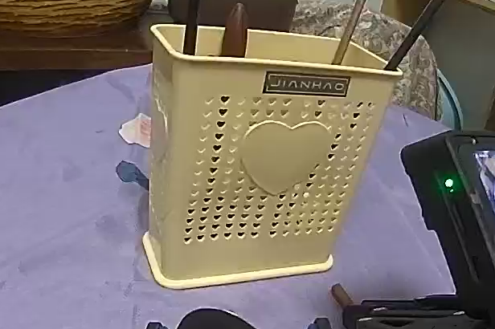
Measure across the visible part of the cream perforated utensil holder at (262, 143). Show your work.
Physical size ≈ 16.7 cm
Edges: (267, 276), (276, 32)
Apparent size = sqrt((276 - 267)^2 + (276 - 32)^2) = 244 px
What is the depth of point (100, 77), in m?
0.588
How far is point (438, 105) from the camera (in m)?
1.038
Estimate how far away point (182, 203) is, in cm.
28.6
